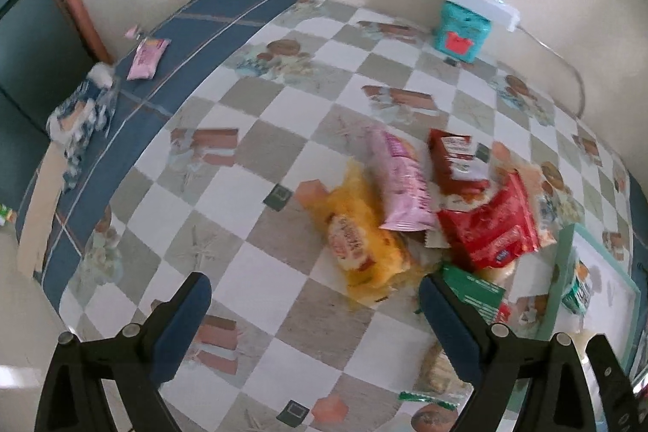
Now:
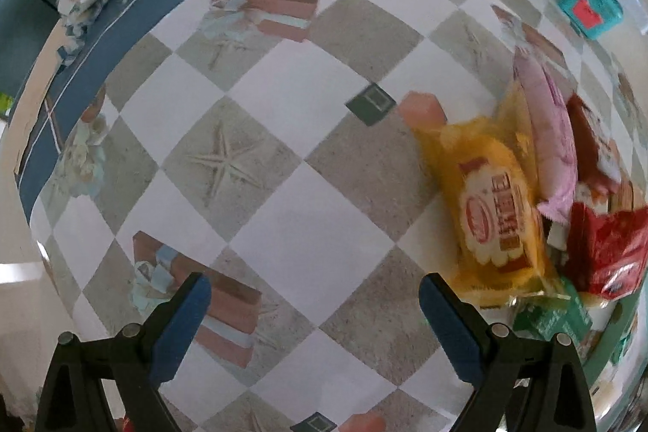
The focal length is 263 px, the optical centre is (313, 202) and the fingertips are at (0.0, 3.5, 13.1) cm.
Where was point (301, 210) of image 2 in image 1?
[248, 269]
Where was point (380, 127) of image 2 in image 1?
[285, 210]
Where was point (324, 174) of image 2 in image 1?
[257, 246]
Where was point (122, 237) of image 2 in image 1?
[143, 306]
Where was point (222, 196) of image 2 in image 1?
[203, 269]
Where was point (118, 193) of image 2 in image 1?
[135, 278]
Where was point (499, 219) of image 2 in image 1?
[348, 243]
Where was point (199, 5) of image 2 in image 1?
[164, 144]
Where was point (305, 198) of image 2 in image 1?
[249, 261]
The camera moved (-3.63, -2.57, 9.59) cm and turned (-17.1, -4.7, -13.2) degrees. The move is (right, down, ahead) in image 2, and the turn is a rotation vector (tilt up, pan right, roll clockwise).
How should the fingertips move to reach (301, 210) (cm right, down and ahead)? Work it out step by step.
Match in image 1: (248, 269)
Lens distortion: too large to triangulate
Depth ≈ 13.6 cm
Right of the camera = (x - centre x) · depth / focal length = (301 - 313) · 13.6 / 263 = -0.6 cm
Down from the camera = (y - centre y) · depth / focal length = (210 - 202) · 13.6 / 263 = 0.4 cm
From the fingertips = (right, down, depth) - fingertips = (-0.6, 0.4, 13.6) - (0.0, 3.5, 13.1) = (-0.6, -3.1, 0.5) cm
Between the fingers? no
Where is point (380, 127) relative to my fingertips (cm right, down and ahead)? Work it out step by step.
Match in image 1: (285, 210)
Lens distortion: small
Corrected for the turn = (285, 210) rotated by (17.1, 4.7, 13.2) degrees = (314, 126)
Disparity in x = 314 - 380 = -66 px
Pixels from centre = 314 - 313 = 1 px
Depth = (focal length · move right - pixels from centre · move ahead) / disparity = (263 · (-3.63) - 1 · 9.59) / (-66) = (-954.69 - 9.59) / (-66) = -964.28 / (-66) = 14.6 cm
Right of the camera ≈ 3.9 cm
Down from the camera ≈ -4.3 cm
From the fingertips = (right, down, depth) - fingertips = (3.9, -4.3, 14.6) - (0.0, 3.5, 13.1) = (3.9, -7.8, 1.5) cm
Between the fingers? no
